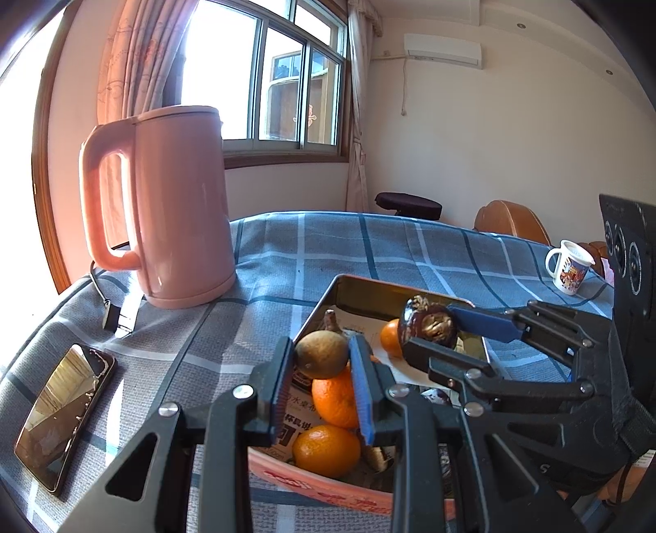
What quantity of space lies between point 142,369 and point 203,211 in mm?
181

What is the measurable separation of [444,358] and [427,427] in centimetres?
6.4

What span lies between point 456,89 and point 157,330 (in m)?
2.797

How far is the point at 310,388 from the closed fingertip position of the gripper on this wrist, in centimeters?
6.8

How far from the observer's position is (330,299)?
0.820 feet

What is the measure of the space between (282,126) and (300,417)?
1.772 meters

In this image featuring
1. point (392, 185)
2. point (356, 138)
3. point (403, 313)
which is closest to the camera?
point (403, 313)

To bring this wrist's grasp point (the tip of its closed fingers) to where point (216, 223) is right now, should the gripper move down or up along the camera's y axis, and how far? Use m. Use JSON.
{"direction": "up", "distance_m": 0.104}

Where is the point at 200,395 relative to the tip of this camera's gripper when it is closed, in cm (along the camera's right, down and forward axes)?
(-9.2, 5.4, 3.3)

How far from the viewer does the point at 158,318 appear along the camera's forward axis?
0.239 m

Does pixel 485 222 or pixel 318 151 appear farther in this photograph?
pixel 318 151

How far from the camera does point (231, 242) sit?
32.0cm

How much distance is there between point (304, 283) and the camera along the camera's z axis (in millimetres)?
321

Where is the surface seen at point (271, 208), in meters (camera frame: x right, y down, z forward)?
(-0.304, -0.448, 1.498)

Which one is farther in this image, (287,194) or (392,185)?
(392,185)

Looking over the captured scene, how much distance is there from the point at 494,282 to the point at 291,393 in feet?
1.288

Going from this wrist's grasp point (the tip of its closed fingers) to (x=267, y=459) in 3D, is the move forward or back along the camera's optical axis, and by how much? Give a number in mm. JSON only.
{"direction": "back", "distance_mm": 37}

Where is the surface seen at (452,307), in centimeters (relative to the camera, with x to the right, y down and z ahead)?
(9.0, 1.8, 15.5)

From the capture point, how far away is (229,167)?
43.16 inches

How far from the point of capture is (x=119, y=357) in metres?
0.180

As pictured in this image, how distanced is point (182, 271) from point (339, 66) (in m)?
2.430

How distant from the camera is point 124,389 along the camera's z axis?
0.496ft

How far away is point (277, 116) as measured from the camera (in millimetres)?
1391

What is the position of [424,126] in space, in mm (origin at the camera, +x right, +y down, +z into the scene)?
(1022, -1521, 1970)

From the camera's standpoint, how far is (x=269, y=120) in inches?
53.05

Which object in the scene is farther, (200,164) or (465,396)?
(200,164)

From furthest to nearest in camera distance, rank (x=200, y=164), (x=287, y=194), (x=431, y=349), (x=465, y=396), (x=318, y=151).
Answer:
(x=318, y=151), (x=287, y=194), (x=200, y=164), (x=431, y=349), (x=465, y=396)
